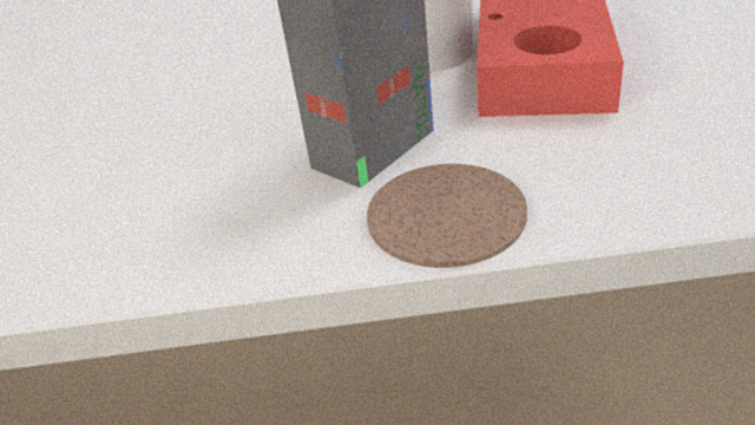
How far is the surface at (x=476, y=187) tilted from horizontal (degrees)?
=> 0 degrees.
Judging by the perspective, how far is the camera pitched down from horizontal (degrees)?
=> 37 degrees.
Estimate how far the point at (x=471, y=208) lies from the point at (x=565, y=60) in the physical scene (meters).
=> 0.135 meters.
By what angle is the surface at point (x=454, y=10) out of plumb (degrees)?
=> 2 degrees.
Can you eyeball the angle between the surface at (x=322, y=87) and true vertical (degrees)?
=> 0 degrees.
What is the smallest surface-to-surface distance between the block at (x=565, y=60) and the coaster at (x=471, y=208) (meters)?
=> 0.065 meters.
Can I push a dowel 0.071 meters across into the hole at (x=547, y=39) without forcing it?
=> No.
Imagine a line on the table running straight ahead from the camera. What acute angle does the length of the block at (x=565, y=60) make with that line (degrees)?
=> 12 degrees.
